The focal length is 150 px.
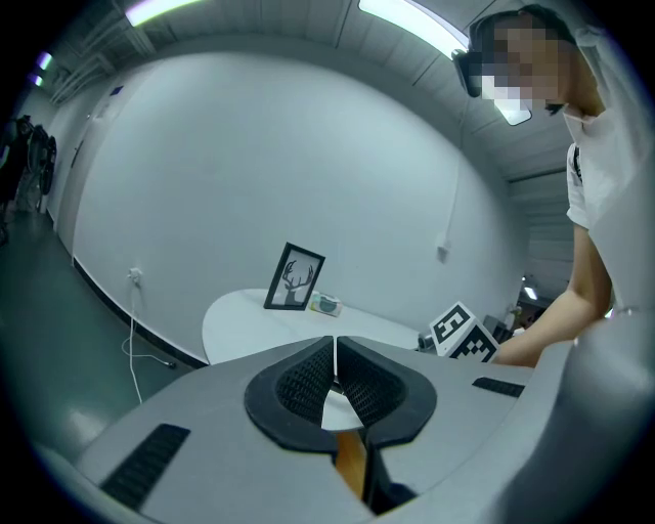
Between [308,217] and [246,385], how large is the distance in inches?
29.41

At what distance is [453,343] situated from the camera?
0.135 m

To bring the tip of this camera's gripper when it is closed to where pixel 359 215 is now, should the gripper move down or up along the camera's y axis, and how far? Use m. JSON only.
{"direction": "up", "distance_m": 0.298}

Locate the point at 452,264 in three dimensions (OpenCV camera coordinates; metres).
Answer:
(0.873, 0.021, 0.966)

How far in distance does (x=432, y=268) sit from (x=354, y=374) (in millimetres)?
1060

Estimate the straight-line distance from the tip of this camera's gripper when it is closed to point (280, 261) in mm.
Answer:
353

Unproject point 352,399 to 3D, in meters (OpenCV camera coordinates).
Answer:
(0.013, 0.092, 0.082)

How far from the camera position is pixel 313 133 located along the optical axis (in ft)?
2.302

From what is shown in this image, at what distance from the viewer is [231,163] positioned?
63.6cm

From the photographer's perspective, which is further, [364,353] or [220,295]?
[220,295]

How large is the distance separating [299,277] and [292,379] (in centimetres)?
42.9

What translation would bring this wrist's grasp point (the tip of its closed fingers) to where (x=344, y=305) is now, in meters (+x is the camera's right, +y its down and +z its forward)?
(0.053, 0.183, 0.703)

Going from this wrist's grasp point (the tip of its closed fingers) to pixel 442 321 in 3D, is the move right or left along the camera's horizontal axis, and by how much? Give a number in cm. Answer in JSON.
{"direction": "right", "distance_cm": 14.9}

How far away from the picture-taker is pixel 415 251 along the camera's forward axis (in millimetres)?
882

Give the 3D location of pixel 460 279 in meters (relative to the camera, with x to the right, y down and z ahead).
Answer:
(0.981, 0.141, 0.998)

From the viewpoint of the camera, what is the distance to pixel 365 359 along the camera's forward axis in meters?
0.076

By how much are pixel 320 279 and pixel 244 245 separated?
418 millimetres

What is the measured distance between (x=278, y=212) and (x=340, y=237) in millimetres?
330

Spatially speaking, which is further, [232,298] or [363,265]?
[363,265]

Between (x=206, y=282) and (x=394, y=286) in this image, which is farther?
(x=394, y=286)

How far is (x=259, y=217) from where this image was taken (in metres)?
0.693

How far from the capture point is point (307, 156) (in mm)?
710

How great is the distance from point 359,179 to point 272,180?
1.488ft

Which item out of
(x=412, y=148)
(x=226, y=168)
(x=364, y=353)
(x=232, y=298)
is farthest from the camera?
(x=412, y=148)

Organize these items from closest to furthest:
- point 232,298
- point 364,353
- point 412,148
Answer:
point 364,353, point 232,298, point 412,148

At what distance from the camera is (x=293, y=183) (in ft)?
2.330

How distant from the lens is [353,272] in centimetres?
81.1
